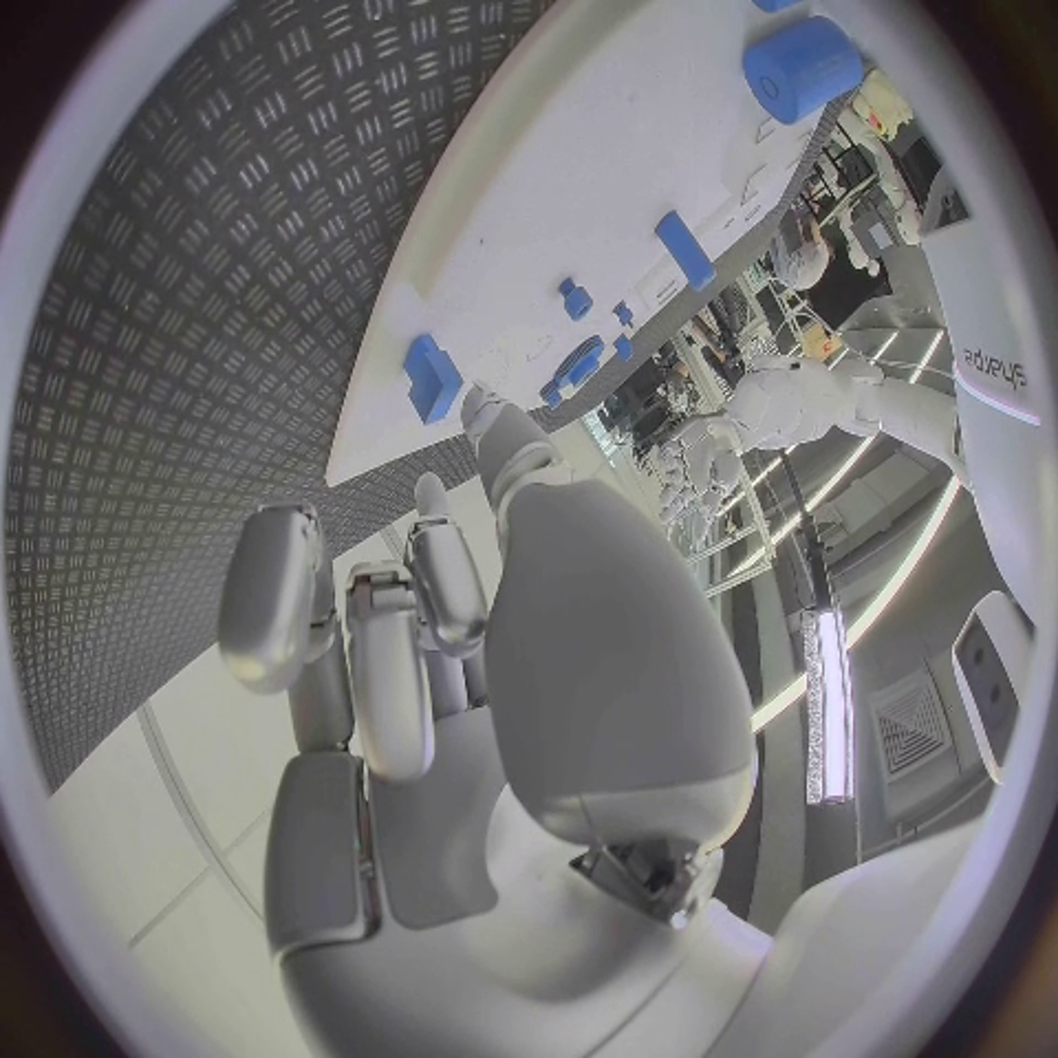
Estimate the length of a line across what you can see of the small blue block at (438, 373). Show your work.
Real span ≈ 1.9 cm
Edges: (411, 386), (453, 366)
Span in pixels = √((453 - 411)² + (386 - 366)²) = 47 px
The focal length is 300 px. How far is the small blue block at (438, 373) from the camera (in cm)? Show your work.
Distance = focal length × real span / span in pixels = 300 × 1.9 / 47 = 12.1 cm
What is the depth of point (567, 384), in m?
0.31
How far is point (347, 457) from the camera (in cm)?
14.9
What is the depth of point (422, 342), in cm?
11.1
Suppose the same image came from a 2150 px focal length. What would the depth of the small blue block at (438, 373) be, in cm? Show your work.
Distance = focal length × real span / span in pixels = 2150 × 1.9 / 47 = 86.9 cm
